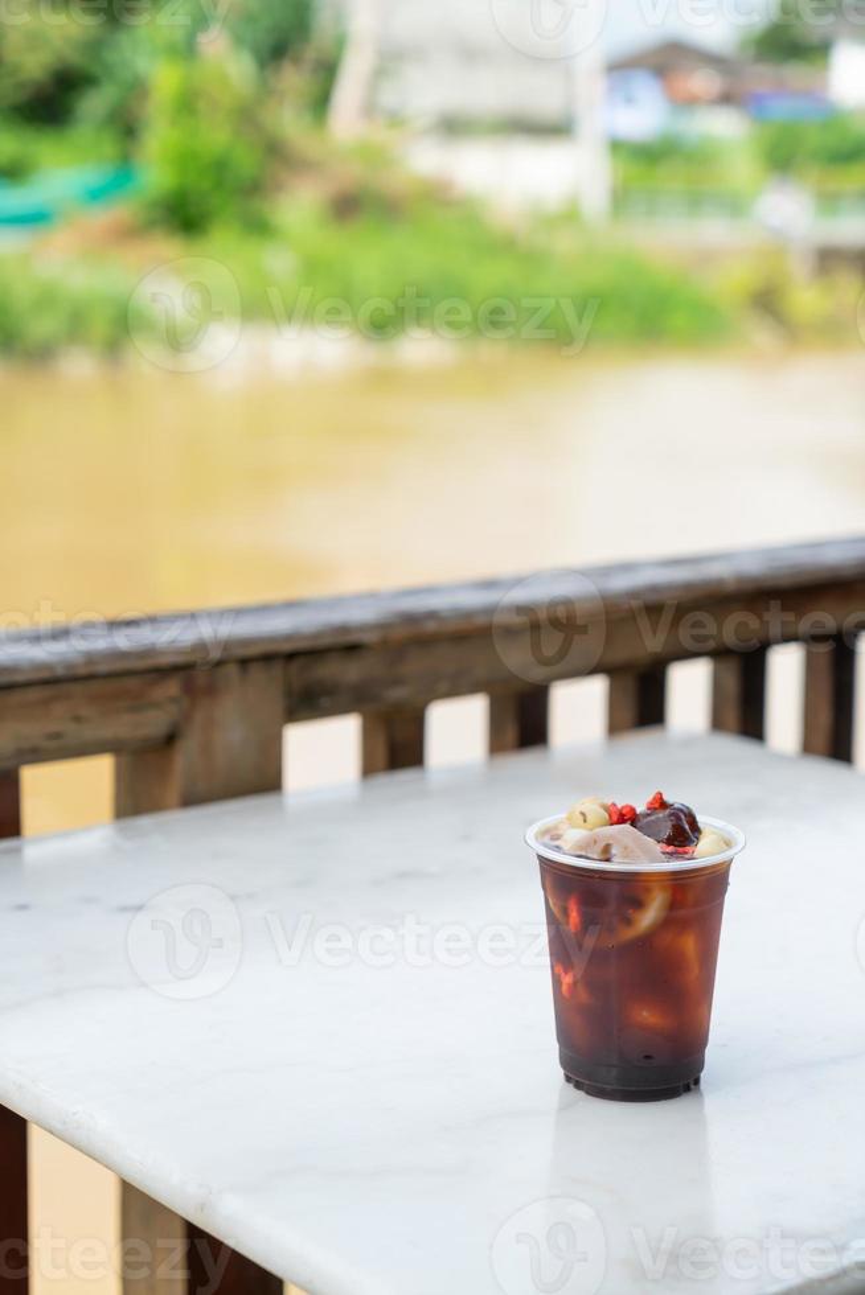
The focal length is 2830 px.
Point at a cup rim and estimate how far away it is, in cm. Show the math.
Location: (642, 864)
Edges: (525, 841), (740, 851)
Size in pixels = sqrt((740 - 525)^2 + (851 - 841)^2) = 215 px
Physical size ≈ 9.2 cm
Depth = focal length * physical size / size in pixels = 2830 * 9.2 / 215 = 121.1 cm
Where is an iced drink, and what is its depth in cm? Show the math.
Location: (632, 942)
Edges: (632, 808), (632, 1098)
Size in pixels = 1098 - 808 = 290 px
Physical size ≈ 12.5 cm
Depth = focal length * physical size / size in pixels = 2830 * 12.5 / 290 = 122.0 cm
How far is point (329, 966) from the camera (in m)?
1.244
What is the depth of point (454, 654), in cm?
133.3
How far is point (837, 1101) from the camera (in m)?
1.216
